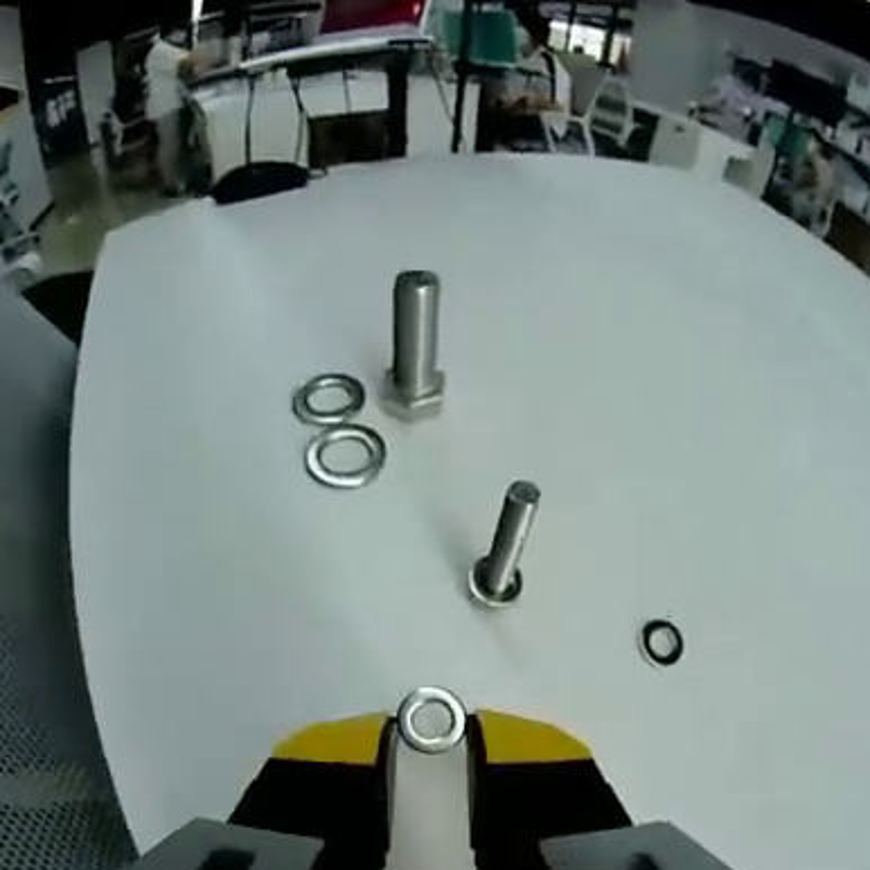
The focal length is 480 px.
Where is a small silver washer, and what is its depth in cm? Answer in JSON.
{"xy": [341, 481], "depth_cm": 19.7}
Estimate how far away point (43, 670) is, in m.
0.159
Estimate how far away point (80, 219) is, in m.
2.865
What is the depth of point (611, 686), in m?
0.150
